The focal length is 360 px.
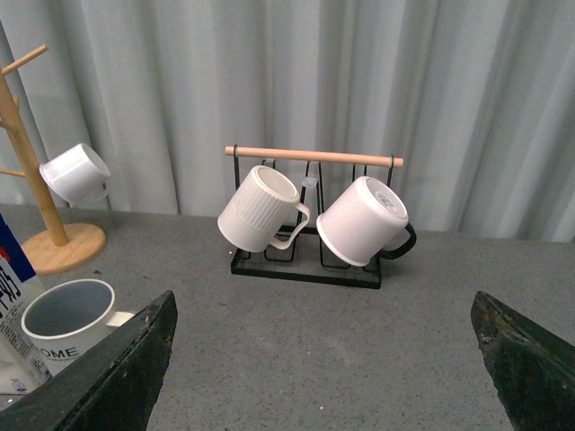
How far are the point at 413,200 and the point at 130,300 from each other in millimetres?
516

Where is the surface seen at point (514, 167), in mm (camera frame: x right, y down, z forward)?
(385, -90, 605)

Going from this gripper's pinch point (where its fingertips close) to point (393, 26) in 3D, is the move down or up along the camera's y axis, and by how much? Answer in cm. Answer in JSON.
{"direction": "up", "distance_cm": 30.1}

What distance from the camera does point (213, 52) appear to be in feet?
1.765

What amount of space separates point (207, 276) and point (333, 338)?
8.49 inches

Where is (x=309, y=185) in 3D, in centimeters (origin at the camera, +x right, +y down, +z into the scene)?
(2.8, -4.5, 47.0)

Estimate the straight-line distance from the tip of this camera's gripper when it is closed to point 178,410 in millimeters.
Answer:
334

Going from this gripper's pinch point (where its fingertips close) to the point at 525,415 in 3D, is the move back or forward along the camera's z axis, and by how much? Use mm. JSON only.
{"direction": "back", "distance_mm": 21}

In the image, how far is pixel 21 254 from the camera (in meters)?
0.352

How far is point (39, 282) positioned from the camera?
1.230ft

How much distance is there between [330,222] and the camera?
0.476m

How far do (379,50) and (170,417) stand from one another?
554mm

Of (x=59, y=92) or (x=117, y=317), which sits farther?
(x=59, y=92)

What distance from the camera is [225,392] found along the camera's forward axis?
379mm

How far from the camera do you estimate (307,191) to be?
49.9 centimetres

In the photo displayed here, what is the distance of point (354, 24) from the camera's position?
54.8 centimetres

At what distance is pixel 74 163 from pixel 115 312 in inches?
10.67

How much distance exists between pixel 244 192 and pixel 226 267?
15.0 centimetres

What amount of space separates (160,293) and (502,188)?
60.2cm

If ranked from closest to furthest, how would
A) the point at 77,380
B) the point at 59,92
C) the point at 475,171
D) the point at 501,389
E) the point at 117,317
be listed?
1. the point at 77,380
2. the point at 501,389
3. the point at 117,317
4. the point at 59,92
5. the point at 475,171

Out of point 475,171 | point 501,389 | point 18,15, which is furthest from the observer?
point 475,171

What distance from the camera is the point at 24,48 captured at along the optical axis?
0.539 m

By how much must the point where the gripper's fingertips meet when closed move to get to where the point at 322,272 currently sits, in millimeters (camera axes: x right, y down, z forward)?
(44, 58, 450)

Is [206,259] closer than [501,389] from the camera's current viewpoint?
No

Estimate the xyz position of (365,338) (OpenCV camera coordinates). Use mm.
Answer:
(96, 147, 445)

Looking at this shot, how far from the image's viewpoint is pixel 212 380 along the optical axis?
391mm
